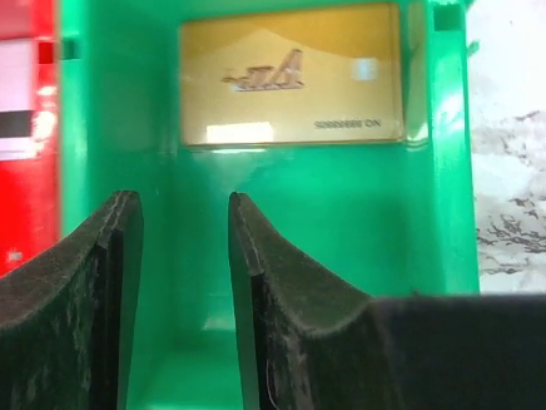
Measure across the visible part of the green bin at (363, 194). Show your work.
Actual size ≈ 11.7 cm
Edge pixels: (60, 166), (468, 158)
Size in the image = sqrt((468 - 60)^2 + (166 - 158)^2) = 408 px
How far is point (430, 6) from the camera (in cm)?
13.9
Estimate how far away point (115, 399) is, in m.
0.104
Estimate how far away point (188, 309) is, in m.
0.237
